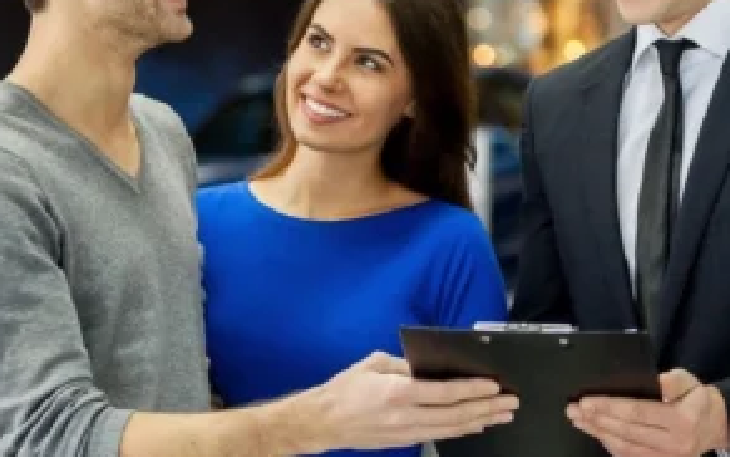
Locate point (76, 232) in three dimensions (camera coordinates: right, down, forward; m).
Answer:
(-0.27, 0.00, 2.26)

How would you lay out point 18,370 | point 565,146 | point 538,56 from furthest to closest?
point 538,56, point 565,146, point 18,370

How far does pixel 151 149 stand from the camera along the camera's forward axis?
8.11 ft

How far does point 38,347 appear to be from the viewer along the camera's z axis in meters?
2.17

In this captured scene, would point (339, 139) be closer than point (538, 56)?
Yes

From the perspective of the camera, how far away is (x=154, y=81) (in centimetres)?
1139

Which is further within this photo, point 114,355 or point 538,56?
point 538,56

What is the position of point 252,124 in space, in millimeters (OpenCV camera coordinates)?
(-534, -493, 11382)

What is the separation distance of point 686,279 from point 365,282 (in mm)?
424

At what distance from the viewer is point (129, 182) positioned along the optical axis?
2344mm

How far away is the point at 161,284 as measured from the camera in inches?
92.0

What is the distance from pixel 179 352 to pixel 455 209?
1.77ft

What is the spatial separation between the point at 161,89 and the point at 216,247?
8.78 m

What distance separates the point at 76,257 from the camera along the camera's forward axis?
2256 millimetres

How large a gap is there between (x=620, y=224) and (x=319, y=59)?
1.41 ft

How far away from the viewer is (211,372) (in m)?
2.69

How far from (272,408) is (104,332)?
7.3 inches

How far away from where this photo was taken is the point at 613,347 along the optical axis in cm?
217

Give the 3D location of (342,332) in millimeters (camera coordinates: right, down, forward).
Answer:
(-25, 115, 2666)

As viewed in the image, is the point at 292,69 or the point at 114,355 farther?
the point at 292,69

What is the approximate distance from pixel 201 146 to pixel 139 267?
29.5 ft

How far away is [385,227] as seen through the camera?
9.00 feet

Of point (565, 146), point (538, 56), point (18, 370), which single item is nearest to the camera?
point (18, 370)
